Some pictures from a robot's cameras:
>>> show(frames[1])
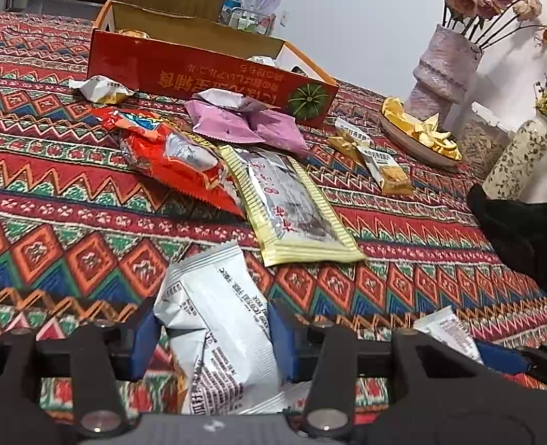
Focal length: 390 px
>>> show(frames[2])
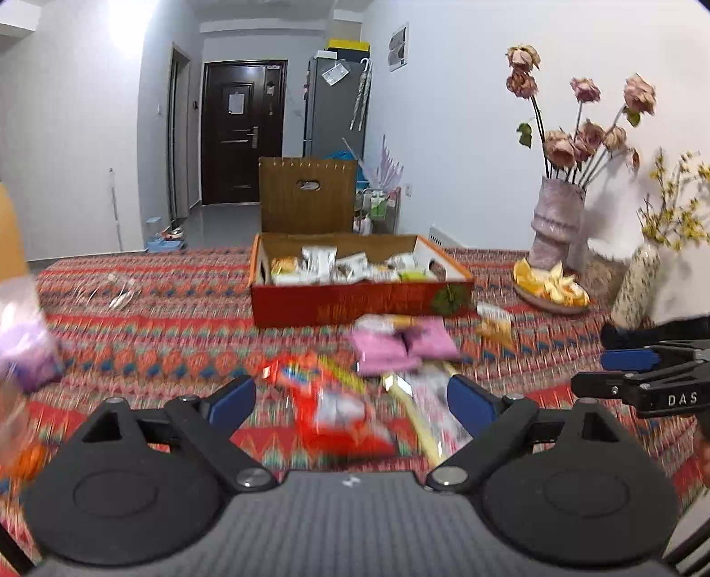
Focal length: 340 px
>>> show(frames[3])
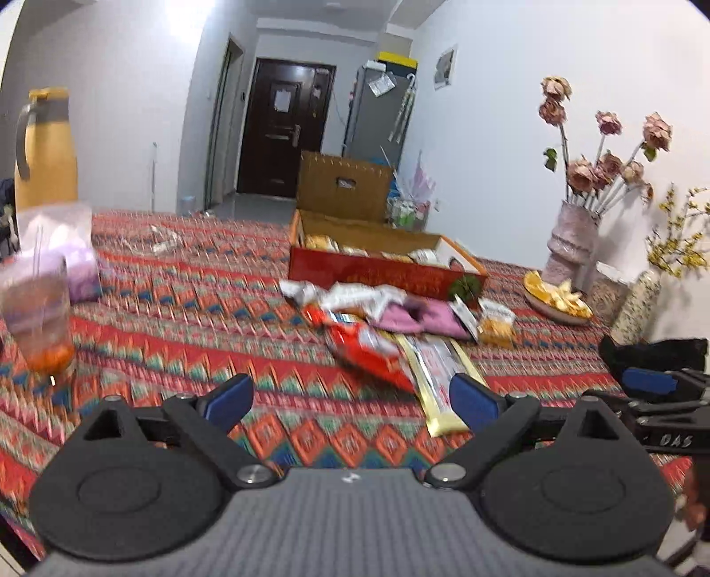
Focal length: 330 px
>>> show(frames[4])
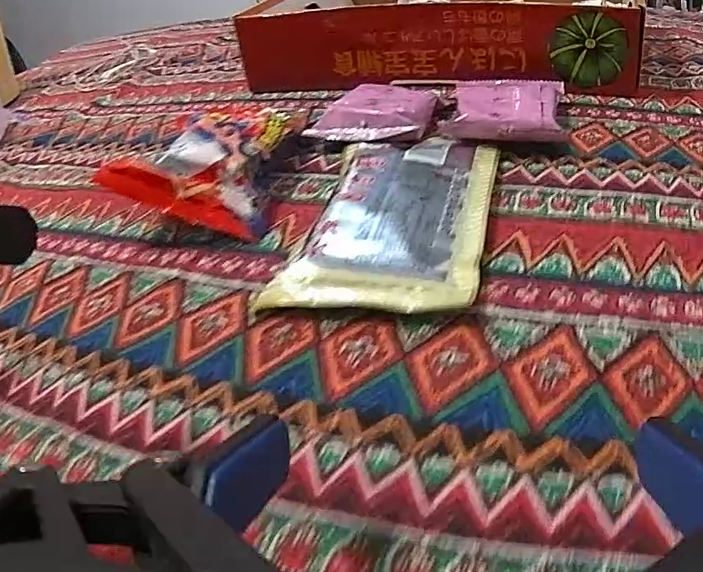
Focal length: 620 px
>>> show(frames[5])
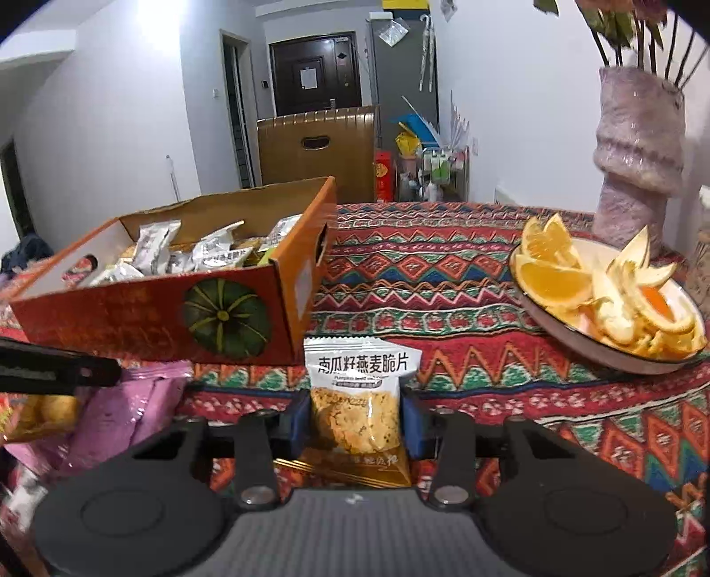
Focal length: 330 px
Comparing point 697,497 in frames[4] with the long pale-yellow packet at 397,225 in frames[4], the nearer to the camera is point 697,497 in frames[4].
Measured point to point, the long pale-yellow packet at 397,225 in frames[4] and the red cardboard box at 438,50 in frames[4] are 210 mm apart.
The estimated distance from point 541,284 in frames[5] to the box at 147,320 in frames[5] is 261 mm.
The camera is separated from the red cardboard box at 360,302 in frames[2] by 446 mm.
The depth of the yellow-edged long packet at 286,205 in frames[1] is 318 mm.
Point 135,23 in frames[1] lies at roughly 537 mm from the camera.
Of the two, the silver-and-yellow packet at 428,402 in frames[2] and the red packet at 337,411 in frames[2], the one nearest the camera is the red packet.
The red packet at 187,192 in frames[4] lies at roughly 311 mm from the camera.
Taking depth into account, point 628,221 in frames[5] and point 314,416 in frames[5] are 401 mm apart.
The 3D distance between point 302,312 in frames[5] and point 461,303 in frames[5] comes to 114 mm.
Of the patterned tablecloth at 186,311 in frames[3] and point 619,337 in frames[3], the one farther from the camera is point 619,337 in frames[3].
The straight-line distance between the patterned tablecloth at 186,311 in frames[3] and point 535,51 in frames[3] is 1546 mm.
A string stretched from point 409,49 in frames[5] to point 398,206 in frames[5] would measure 2492 mm.
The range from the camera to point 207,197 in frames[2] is 4274 mm.
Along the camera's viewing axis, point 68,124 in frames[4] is 544 mm out.
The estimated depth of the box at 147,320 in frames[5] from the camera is 180 mm.
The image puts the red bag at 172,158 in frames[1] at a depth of 262 mm.
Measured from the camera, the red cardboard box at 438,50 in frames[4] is 428 mm away.
